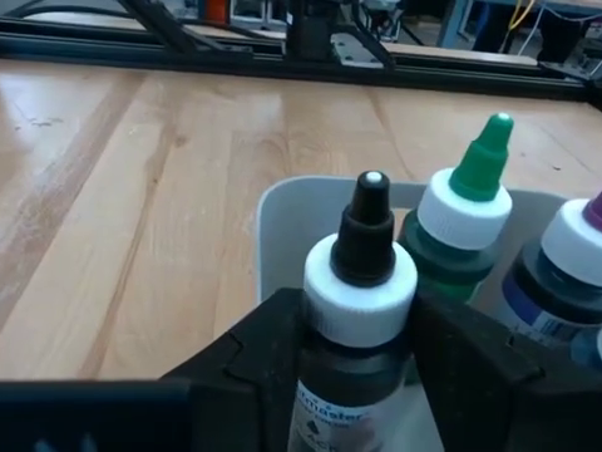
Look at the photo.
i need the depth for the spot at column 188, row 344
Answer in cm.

17.1

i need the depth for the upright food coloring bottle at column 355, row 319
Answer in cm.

8.7

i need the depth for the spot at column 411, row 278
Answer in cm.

9.3

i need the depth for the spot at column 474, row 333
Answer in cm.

7.3

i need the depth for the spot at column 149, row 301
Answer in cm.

18.6

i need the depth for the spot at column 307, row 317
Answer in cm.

9.6

